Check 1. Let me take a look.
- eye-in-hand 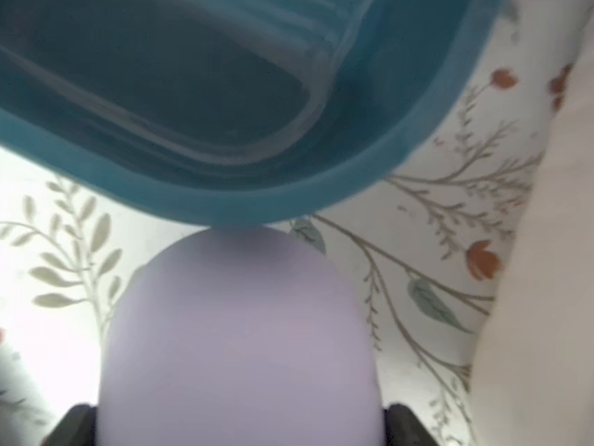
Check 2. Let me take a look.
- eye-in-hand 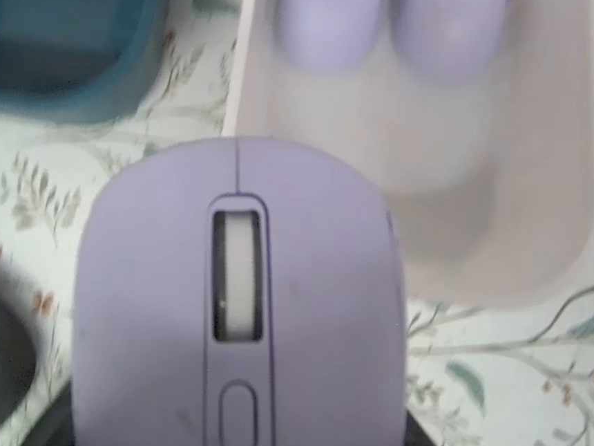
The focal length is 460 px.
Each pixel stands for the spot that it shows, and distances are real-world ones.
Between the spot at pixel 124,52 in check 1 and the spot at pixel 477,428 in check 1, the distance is 152 millimetres.
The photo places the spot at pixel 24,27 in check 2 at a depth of 266 millimetres.
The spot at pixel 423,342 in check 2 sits 266 millimetres from the camera.
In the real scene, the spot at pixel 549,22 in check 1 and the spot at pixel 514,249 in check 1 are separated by 72 millimetres, point to point.
